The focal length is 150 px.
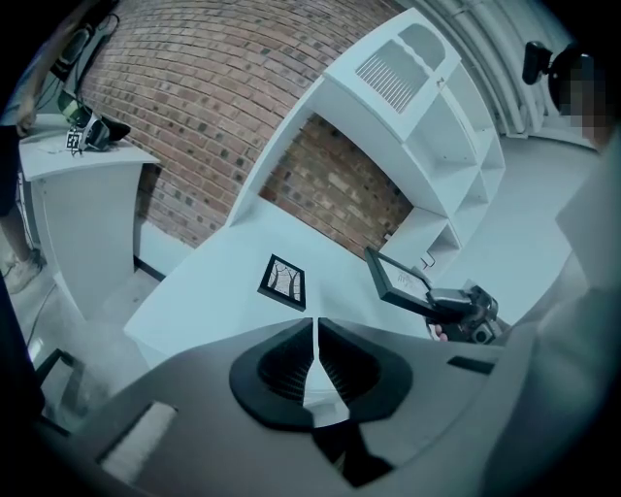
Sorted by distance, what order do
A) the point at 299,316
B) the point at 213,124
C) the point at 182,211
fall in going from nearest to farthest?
the point at 299,316 < the point at 213,124 < the point at 182,211

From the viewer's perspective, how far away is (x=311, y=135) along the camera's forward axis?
58.1 cm

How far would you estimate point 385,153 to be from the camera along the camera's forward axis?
0.478 m

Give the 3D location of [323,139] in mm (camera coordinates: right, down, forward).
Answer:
(47, -498, 595)

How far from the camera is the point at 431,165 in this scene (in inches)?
24.86

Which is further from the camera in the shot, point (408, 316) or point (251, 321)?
point (408, 316)

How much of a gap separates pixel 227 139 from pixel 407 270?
83.4 cm

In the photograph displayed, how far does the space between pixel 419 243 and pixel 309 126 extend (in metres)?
0.745

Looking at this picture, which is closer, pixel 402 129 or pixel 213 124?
pixel 402 129

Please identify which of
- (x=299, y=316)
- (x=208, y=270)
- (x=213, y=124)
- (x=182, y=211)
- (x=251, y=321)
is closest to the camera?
(x=251, y=321)

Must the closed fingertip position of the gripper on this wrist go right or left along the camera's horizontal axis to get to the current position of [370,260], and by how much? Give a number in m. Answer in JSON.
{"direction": "right", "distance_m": 0.080}

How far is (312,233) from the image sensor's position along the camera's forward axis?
0.712 m

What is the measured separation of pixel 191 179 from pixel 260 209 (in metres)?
0.414

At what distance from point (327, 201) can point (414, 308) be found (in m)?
0.649

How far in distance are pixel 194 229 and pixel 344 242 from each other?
0.866m

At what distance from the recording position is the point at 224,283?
250 millimetres

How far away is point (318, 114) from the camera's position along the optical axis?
0.488 m

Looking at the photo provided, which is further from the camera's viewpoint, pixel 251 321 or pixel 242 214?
pixel 242 214

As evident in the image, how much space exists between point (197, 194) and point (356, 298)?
2.926 feet

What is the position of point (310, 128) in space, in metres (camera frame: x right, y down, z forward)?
(-0.016, -0.537, 0.565)

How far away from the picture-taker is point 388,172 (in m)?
0.605

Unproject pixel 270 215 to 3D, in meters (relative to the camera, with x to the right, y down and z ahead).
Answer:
(-0.195, -0.142, 0.642)

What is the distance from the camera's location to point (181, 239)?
2.292 ft

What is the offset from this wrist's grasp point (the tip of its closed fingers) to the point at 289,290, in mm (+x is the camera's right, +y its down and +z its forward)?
(-64, 52, 227)

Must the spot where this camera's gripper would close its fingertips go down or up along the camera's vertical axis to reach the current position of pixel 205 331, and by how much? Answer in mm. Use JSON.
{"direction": "down", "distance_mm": 65}

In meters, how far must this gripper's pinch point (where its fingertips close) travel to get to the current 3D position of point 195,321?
0.189

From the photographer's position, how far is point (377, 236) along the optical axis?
86.4 cm
